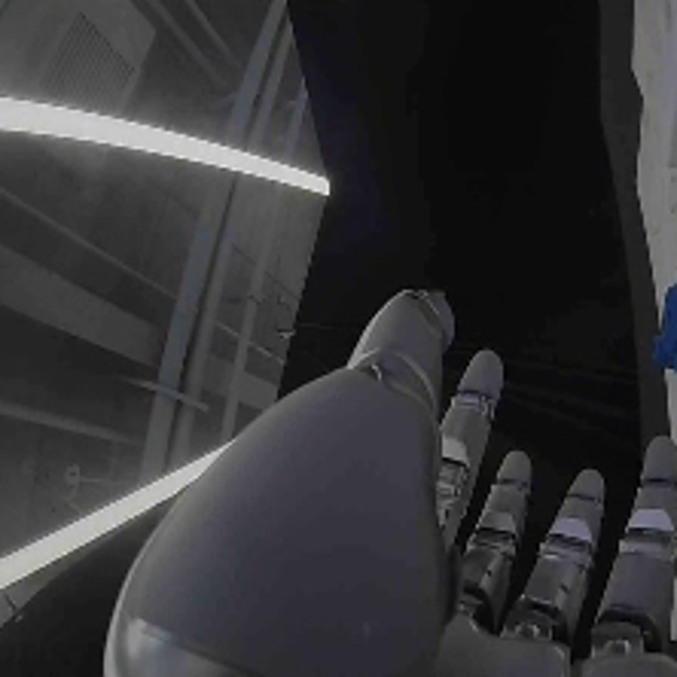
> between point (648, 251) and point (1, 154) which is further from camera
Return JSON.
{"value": "point (1, 154)"}
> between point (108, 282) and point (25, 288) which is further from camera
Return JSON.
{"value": "point (108, 282)"}
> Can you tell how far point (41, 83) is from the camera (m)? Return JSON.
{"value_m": 1.68}
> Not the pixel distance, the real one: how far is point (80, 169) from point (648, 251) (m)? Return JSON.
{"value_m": 2.28}
